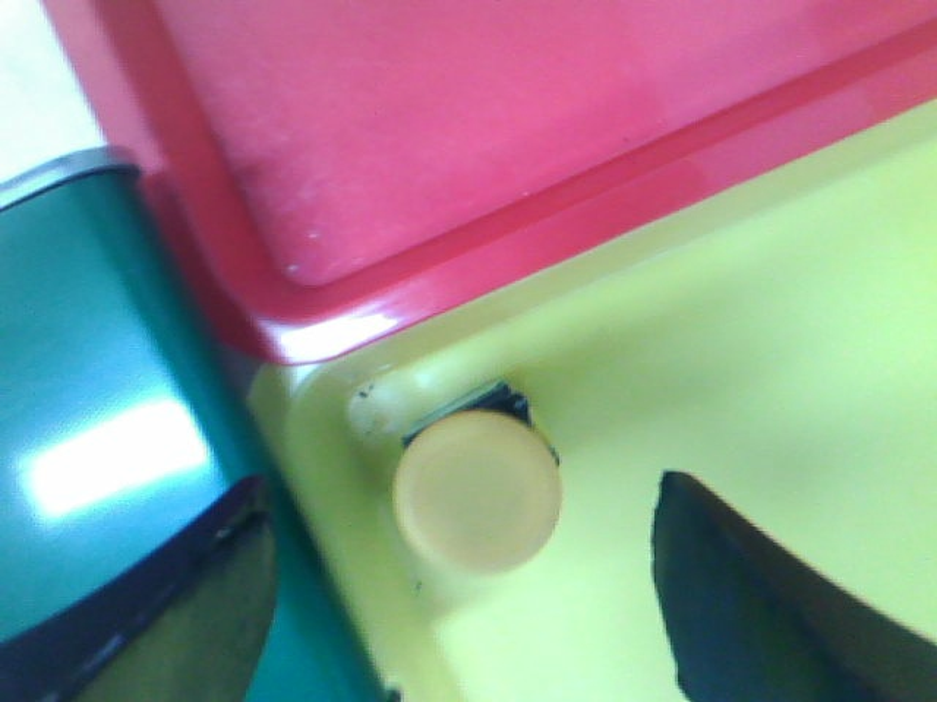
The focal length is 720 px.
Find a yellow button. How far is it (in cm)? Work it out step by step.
Position in the image: (476, 481)
Edges: (394, 492), (561, 492)
Size in pixels = 561 - 394 = 167 px
True size ≈ 3.9 cm
Distance from the camera = focal length * true size / size in pixels = 720 * 3.9 / 167 = 16.8 cm
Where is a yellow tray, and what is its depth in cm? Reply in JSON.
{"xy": [743, 344], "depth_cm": 24.0}
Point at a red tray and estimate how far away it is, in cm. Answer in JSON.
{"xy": [362, 164], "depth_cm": 23.9}
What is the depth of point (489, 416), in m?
0.169
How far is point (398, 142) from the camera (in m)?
0.239
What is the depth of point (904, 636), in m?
0.071
